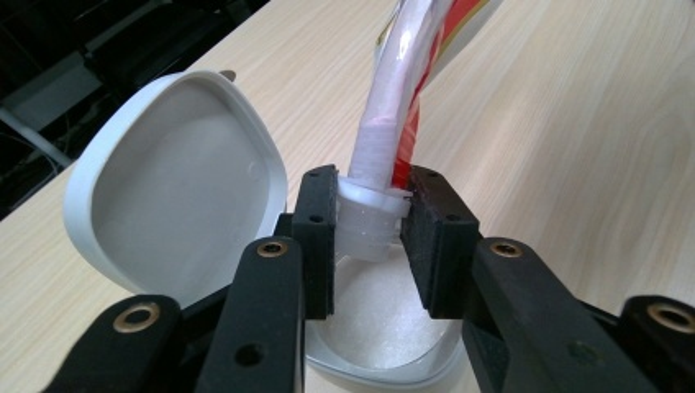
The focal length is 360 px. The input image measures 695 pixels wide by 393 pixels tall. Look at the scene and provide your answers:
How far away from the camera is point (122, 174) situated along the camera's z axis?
0.316 feet

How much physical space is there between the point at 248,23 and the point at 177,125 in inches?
19.63

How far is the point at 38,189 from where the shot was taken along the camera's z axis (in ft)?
4.95

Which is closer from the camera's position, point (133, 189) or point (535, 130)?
point (133, 189)

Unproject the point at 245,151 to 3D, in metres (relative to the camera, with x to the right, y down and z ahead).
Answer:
(-0.042, -0.019, 0.146)

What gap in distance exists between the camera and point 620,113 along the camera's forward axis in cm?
27.5

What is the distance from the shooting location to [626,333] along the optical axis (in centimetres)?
6.1

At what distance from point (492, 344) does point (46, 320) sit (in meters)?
0.36

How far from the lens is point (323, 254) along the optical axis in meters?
0.08

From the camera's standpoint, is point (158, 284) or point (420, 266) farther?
point (158, 284)

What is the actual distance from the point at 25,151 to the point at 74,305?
5.571 feet

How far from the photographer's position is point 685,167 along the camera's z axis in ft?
0.78

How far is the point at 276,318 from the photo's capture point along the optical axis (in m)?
0.06

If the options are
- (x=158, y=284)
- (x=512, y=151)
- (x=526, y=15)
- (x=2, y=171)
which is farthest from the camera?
(x=2, y=171)

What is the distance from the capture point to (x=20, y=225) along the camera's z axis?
15.00 inches

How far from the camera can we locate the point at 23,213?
0.39m

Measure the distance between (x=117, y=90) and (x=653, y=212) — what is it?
4.133ft

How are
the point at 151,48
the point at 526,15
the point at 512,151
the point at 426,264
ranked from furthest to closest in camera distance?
the point at 151,48, the point at 526,15, the point at 512,151, the point at 426,264

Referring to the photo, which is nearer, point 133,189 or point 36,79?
point 133,189

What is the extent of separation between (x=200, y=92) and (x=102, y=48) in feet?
4.51

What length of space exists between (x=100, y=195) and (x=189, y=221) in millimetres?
36

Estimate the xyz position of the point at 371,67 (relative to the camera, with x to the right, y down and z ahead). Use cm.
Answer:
(2.6, -14.2, 39.2)

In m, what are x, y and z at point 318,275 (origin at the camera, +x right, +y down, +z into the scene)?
(-0.007, 0.019, 0.084)
